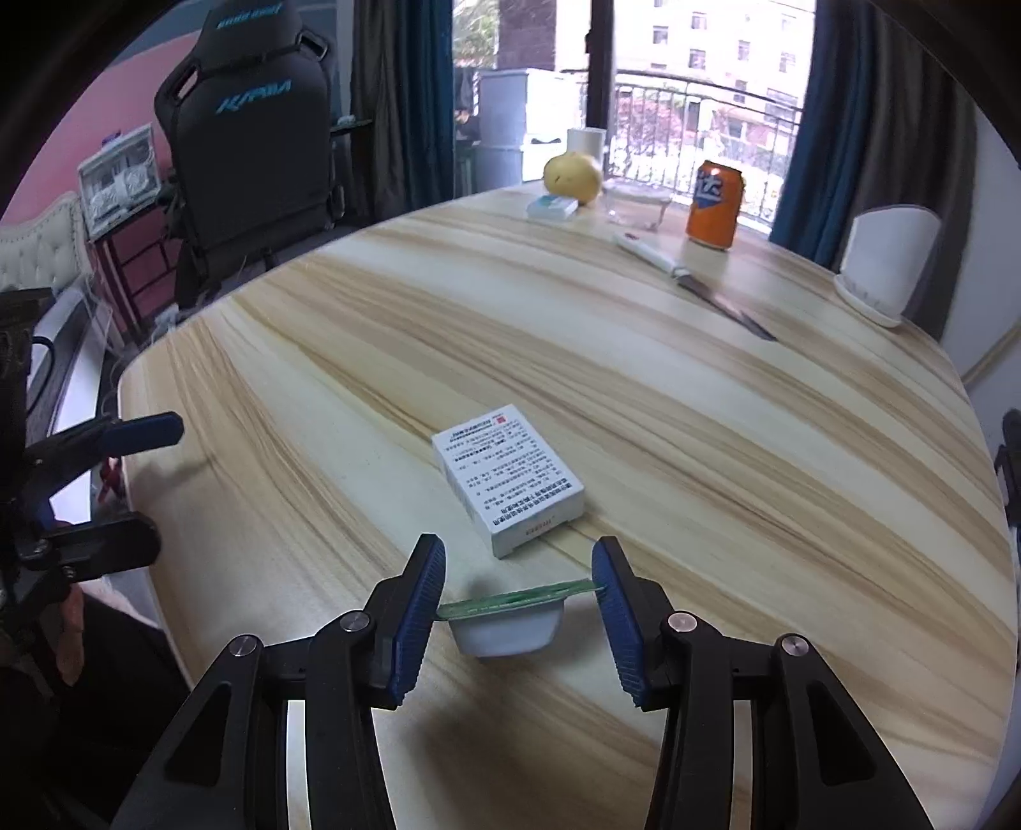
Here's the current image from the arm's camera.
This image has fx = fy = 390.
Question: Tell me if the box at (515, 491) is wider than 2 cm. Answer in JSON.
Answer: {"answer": true}

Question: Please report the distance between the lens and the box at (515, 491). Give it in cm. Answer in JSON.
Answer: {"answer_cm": 14.3}

